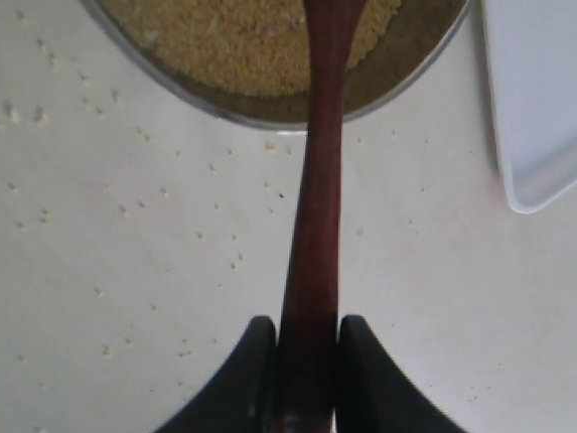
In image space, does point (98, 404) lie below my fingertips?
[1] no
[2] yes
[2] yes
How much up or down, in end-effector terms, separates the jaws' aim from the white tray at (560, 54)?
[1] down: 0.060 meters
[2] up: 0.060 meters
[2] up: 0.060 meters
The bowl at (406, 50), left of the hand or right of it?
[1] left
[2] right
[2] right
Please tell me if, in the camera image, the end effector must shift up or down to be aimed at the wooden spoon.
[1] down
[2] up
[2] up
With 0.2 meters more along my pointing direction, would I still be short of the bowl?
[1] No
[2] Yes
[1] No
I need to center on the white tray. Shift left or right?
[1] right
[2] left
[1] right
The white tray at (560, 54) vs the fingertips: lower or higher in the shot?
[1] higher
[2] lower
[1] higher
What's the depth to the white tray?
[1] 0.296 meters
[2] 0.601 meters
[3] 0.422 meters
[1] 0.296 meters
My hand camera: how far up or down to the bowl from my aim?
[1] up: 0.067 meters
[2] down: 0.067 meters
[1] up: 0.067 meters
